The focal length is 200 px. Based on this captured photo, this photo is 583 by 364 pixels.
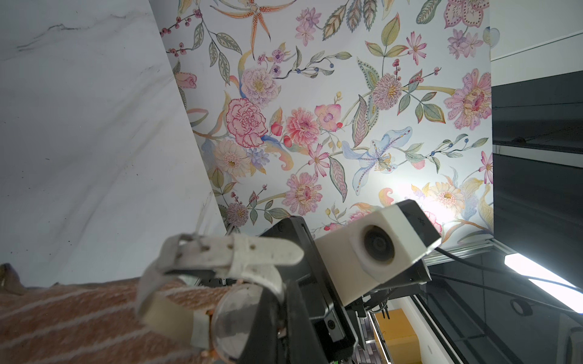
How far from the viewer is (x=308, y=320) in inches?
2.76

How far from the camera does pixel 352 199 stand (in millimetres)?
733

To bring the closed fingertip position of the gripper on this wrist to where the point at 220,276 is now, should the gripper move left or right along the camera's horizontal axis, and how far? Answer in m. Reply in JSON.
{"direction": "left", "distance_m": 0.025}

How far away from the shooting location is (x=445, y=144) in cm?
68.0

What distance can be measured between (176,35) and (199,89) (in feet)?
0.504

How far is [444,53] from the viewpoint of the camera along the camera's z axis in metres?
0.621

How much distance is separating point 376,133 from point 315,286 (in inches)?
25.17

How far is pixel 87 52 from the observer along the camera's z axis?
1.089ft

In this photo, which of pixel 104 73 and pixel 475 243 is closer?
pixel 104 73

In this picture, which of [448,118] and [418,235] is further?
[448,118]

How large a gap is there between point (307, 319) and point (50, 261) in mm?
323

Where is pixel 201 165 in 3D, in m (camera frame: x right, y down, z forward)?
(-0.264, -0.034, 0.616)

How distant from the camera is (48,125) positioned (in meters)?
0.256

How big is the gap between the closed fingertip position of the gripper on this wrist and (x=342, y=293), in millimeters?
79

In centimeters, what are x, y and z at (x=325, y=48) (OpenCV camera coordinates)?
(11.4, -37.1, 62.6)

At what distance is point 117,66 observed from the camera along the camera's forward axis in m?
0.385

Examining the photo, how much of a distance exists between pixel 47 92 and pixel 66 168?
3.75 inches

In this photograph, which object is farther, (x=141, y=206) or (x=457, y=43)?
(x=457, y=43)

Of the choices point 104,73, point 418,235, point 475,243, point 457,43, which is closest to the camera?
point 418,235

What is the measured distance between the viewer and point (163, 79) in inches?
20.54

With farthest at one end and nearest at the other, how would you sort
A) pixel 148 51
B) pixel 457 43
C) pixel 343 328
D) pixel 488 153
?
pixel 488 153 > pixel 457 43 > pixel 148 51 > pixel 343 328

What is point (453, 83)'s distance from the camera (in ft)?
2.094

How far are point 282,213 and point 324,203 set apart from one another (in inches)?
6.08

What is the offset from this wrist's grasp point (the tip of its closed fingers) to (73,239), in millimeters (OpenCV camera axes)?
(-271, 22, 161)

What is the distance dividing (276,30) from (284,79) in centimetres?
13.3

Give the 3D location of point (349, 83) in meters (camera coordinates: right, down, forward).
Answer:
(0.194, -0.279, 0.647)

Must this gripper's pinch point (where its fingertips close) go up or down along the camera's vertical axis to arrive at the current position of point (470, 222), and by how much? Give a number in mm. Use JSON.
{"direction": "down", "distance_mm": 102}
